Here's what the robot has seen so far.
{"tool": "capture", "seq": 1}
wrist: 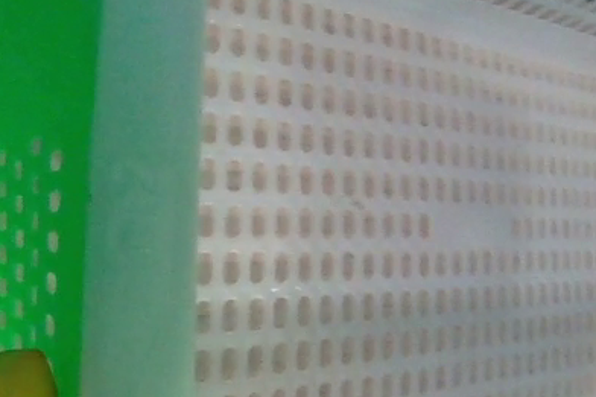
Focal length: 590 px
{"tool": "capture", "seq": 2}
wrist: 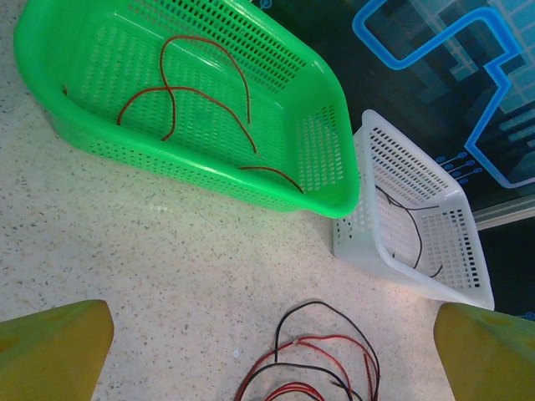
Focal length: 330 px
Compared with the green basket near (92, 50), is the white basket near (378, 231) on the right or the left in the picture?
right
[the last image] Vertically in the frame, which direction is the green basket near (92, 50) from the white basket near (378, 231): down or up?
up
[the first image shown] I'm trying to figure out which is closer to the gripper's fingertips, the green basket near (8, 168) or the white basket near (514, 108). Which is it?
the green basket
